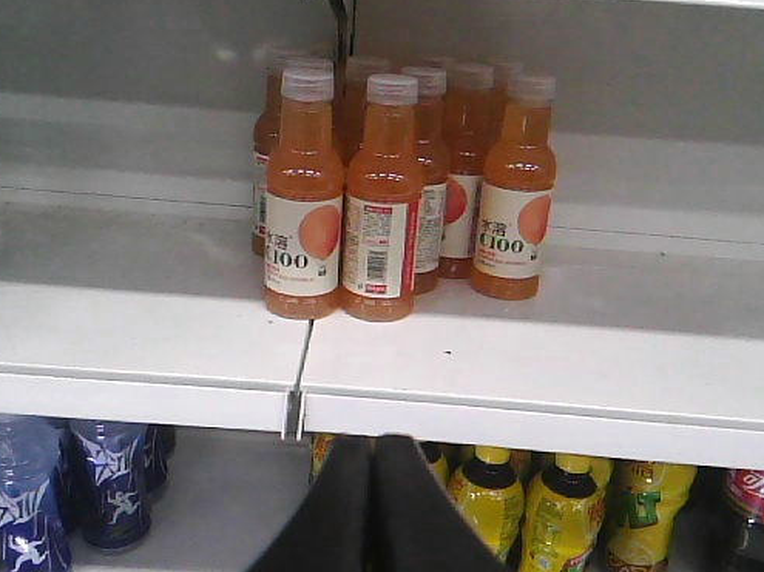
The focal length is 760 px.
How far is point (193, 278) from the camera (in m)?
0.70
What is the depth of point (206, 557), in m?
0.79
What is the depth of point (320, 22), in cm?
76.5
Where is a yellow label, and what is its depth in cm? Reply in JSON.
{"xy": [559, 524], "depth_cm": 65.7}
